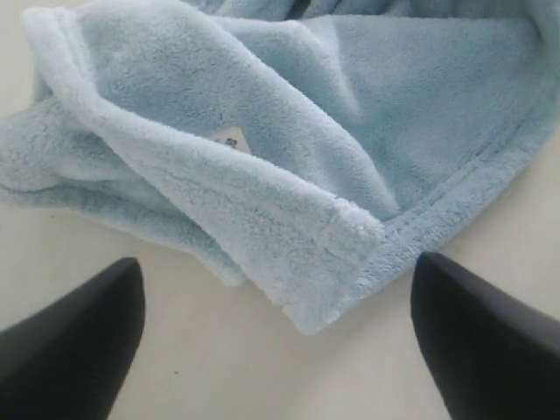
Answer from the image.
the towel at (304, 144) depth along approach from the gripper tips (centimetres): 12
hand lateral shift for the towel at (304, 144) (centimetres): right: 1
